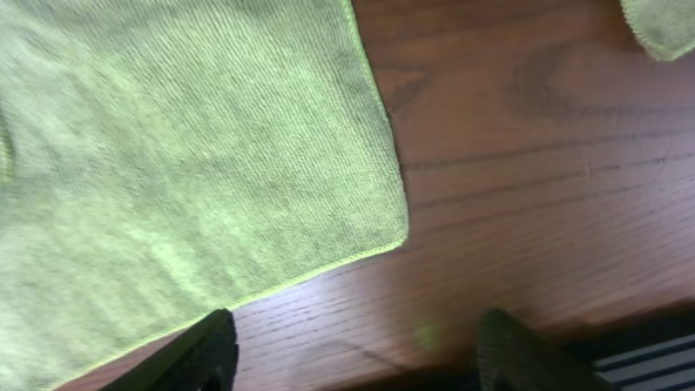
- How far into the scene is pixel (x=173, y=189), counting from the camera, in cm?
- The range from the camera to pixel (x=173, y=189) is 20.3cm.
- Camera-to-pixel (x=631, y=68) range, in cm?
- Measured from the camera, pixel (x=631, y=68) is 20.3cm away.
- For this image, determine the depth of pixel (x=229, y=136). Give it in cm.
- The camera sees pixel (x=229, y=136) at a depth of 19.6cm.
